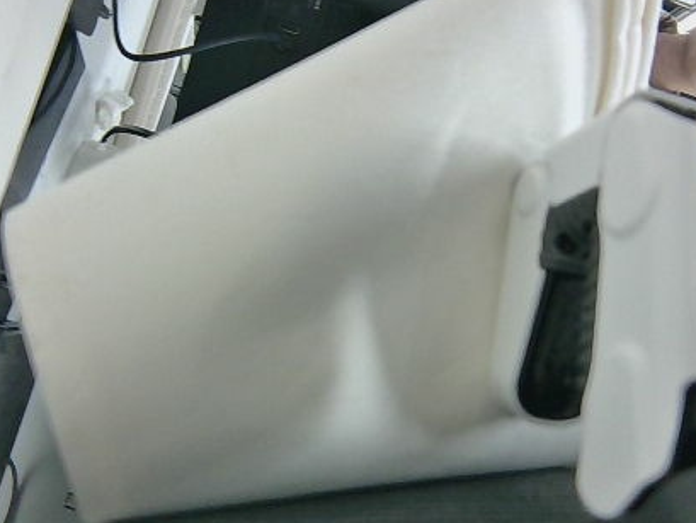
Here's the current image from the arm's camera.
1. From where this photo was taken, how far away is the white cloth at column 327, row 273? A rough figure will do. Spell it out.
fourteen centimetres
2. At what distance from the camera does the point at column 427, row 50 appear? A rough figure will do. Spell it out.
fifteen centimetres
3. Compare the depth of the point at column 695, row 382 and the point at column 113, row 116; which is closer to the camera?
the point at column 695, row 382
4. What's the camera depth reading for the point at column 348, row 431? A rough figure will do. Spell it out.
fourteen centimetres
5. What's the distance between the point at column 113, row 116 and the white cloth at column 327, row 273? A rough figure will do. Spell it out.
seventy-two centimetres
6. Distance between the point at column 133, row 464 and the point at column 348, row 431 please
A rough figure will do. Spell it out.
four centimetres
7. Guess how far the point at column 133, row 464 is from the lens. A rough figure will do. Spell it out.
fourteen centimetres
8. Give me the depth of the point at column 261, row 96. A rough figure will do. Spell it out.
fourteen centimetres
